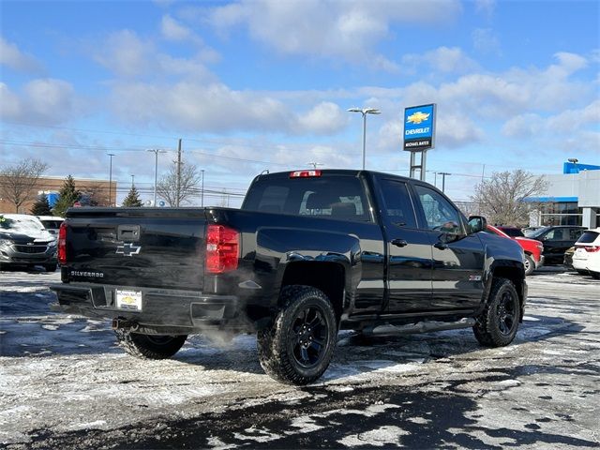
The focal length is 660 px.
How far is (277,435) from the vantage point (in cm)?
430

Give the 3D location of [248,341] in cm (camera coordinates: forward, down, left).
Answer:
(770, 136, 60)

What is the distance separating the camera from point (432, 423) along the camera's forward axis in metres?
4.66

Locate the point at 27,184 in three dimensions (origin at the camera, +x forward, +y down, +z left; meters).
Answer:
(68.12, -4.21, 28.10)

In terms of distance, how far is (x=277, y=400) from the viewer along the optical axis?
16.9 feet

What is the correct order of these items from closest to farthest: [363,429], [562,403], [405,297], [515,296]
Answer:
[363,429] → [562,403] → [405,297] → [515,296]

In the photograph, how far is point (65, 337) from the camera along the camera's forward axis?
7.80 m

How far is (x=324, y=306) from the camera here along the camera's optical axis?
5.79 m

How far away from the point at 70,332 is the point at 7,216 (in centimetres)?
1251

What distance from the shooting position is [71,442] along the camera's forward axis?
13.3 ft

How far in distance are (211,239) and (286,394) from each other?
4.71 feet

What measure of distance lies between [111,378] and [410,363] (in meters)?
2.98

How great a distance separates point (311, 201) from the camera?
6.93 metres

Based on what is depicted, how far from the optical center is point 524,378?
6219 millimetres

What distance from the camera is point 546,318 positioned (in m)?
10.8

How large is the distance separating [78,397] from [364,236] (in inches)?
111

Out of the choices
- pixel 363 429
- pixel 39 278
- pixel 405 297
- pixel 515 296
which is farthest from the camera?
pixel 39 278

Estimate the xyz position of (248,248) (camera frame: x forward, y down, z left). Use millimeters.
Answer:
(5113, 185, 396)

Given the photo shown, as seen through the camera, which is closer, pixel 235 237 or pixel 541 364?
pixel 235 237

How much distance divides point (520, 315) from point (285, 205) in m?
3.58

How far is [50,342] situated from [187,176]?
193ft

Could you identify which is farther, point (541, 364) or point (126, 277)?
point (541, 364)

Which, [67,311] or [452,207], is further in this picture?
[452,207]
